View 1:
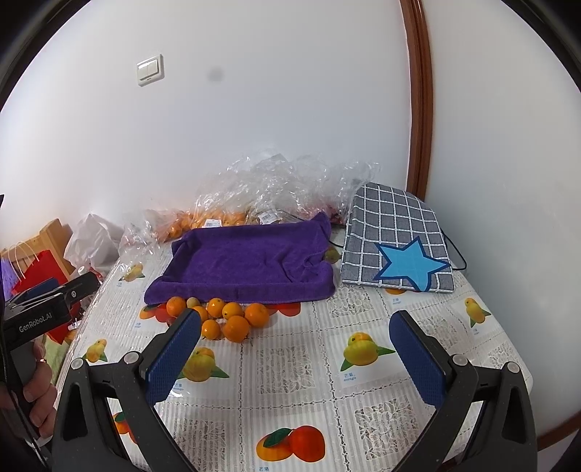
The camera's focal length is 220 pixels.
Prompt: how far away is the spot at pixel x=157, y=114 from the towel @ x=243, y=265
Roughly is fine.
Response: Roughly 53 cm.

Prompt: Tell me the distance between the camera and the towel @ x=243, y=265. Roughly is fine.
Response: Roughly 47 cm.

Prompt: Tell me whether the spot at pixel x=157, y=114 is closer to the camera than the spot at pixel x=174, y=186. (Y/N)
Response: Y.

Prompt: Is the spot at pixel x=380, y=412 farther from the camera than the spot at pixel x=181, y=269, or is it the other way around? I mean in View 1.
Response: The spot at pixel x=181, y=269.

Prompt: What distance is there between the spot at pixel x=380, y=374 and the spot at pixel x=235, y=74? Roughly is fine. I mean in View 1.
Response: Roughly 74 cm.

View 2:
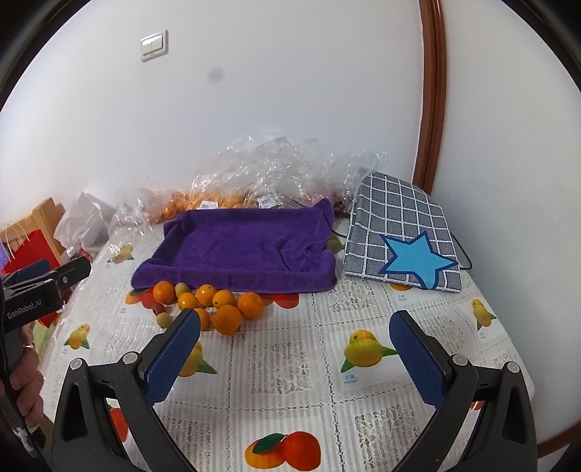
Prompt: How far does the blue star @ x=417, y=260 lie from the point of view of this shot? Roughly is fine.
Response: Roughly 38 cm.

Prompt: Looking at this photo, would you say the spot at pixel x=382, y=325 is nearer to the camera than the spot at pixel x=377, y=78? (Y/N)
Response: Y.

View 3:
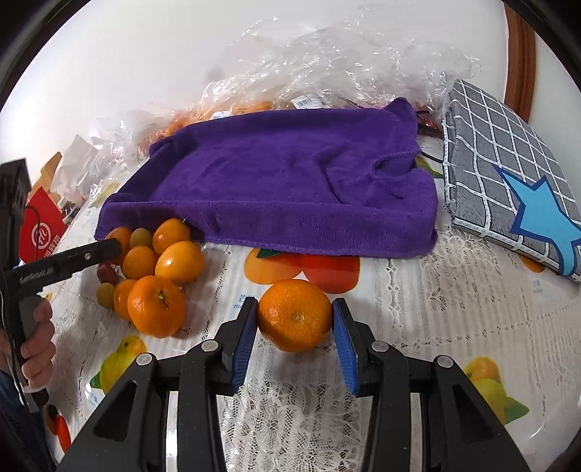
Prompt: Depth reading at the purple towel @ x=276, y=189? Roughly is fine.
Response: Roughly 21 cm.

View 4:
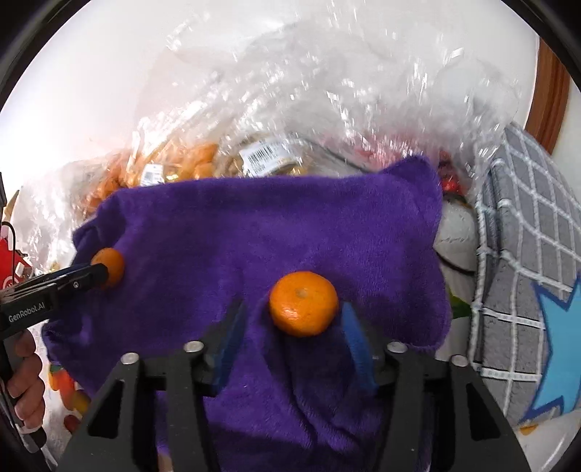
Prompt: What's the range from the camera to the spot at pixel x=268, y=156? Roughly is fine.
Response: Roughly 20 cm.

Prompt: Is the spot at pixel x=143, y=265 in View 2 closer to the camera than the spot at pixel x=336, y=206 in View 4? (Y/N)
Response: N.

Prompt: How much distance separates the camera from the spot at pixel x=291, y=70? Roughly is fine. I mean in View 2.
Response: Roughly 46 cm.

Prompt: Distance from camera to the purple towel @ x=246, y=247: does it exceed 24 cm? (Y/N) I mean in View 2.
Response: Y.

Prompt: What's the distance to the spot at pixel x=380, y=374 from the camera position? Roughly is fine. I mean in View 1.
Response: Roughly 26 cm.

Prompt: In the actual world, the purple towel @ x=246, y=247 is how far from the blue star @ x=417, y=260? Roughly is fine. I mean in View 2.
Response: Roughly 34 cm.

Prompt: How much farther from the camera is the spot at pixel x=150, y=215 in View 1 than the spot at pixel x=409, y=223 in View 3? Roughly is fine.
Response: 40 cm.

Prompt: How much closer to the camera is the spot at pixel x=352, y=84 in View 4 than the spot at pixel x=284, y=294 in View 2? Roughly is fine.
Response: 18 cm.

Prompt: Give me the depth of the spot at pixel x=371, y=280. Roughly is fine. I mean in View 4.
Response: Roughly 15 cm.

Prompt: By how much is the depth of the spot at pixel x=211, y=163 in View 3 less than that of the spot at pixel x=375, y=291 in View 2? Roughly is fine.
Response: 9 cm.

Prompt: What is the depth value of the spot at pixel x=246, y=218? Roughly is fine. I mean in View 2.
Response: Roughly 51 cm.

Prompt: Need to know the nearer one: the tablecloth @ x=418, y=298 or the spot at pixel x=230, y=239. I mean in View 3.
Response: The tablecloth @ x=418, y=298.

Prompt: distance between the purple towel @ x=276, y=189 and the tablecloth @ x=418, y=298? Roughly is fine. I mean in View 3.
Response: Roughly 15 cm.

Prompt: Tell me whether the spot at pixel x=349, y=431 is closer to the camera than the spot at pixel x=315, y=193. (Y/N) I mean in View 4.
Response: Y.

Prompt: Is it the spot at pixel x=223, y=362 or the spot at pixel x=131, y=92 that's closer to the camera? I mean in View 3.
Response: The spot at pixel x=223, y=362.

